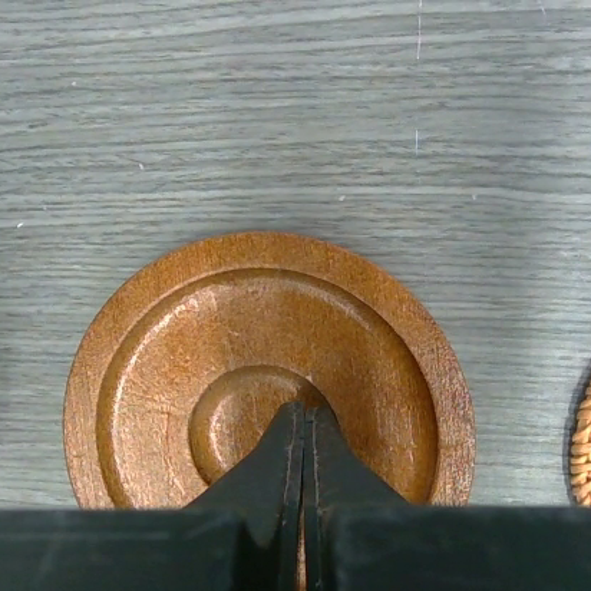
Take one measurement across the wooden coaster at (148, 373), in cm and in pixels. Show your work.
Physical span: about 10.0 cm
Edges: (70, 371), (459, 367)
Span in pixels = sqrt((459 - 70)^2 + (371 - 367)^2) = 389 px
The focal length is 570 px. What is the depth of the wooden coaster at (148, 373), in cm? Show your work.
Distance = focal length * physical span / span in pixels = 570 * 10.0 / 389 = 14.7 cm
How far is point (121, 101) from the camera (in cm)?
15.1
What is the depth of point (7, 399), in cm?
16.5
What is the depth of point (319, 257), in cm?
14.0
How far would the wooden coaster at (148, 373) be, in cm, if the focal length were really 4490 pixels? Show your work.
Distance = focal length * physical span / span in pixels = 4490 * 10.0 / 389 = 115.4 cm
